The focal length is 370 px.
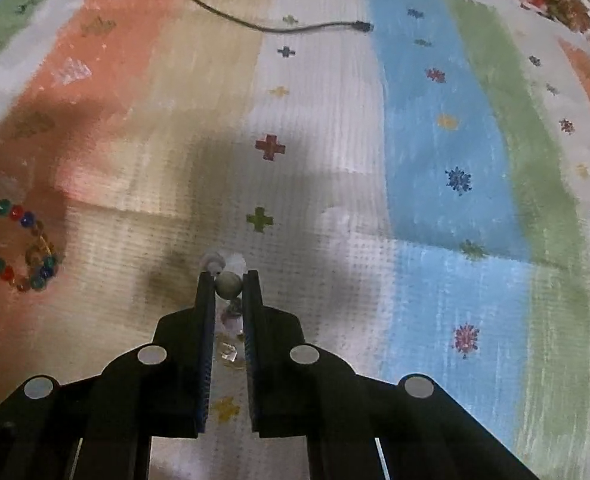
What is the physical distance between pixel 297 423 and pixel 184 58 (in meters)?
0.291

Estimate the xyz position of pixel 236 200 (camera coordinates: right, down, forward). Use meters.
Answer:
(-0.036, -0.024, 0.224)

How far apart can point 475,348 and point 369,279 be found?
0.284 ft

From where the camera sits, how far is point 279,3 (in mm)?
318

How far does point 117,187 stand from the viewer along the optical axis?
21.8 centimetres

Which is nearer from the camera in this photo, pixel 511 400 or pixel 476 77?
pixel 511 400

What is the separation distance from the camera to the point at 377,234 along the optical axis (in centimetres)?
22.4

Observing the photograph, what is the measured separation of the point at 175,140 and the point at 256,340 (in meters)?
0.189

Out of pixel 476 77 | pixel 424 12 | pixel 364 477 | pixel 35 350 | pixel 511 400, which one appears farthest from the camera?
pixel 424 12

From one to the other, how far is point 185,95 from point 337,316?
193 mm

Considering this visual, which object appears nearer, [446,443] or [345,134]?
[446,443]

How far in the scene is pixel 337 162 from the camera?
0.804 ft

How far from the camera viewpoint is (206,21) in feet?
0.963

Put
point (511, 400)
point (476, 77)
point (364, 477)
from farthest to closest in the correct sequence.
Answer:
point (476, 77) → point (511, 400) → point (364, 477)

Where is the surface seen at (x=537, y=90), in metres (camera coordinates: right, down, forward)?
(0.293, -0.158, 0.333)

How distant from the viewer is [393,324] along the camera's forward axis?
20.4 centimetres

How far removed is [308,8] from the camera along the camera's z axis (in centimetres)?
32.1

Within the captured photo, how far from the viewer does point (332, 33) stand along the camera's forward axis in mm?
307

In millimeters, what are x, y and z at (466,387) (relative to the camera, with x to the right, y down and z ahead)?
(108, 92, 197)

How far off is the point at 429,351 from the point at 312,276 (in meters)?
0.084

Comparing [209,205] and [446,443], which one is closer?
[446,443]

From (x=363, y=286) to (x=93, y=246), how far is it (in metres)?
0.164

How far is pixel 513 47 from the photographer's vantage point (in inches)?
14.33
